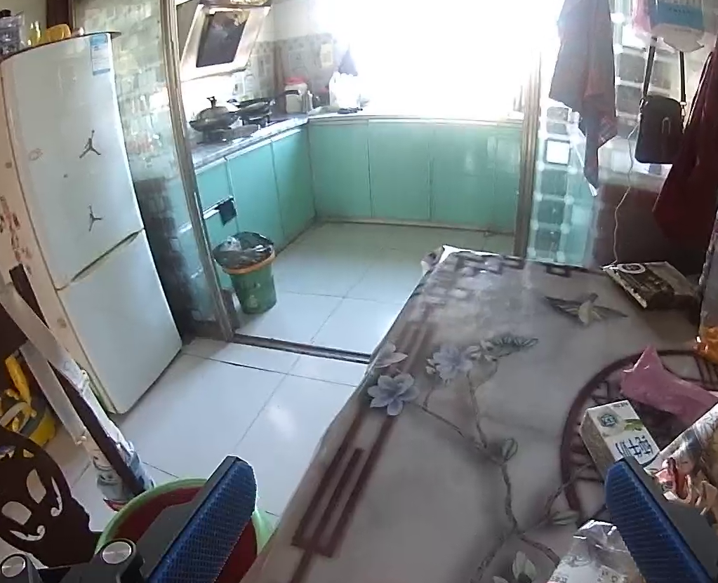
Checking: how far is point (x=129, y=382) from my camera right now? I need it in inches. 63.4 in
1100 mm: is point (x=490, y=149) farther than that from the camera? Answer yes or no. yes
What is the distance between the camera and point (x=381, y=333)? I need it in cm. 186.5 cm
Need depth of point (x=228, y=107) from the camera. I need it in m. 2.330 m
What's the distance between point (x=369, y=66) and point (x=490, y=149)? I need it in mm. 1187 mm
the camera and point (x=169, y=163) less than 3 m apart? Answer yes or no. yes
